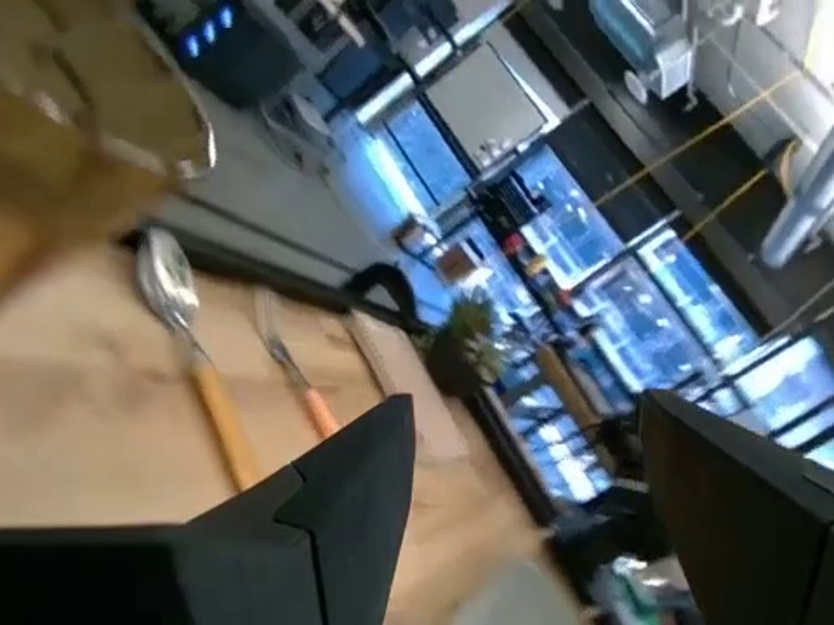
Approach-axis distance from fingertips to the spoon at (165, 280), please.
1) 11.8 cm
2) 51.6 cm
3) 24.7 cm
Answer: 3)
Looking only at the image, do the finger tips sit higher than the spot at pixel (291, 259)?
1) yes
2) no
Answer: 2)
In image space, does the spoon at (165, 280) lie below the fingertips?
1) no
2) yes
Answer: 1)
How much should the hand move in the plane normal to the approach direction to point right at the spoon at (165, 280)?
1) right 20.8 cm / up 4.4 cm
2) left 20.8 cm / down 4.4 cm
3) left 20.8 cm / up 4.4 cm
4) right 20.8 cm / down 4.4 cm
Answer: 2)
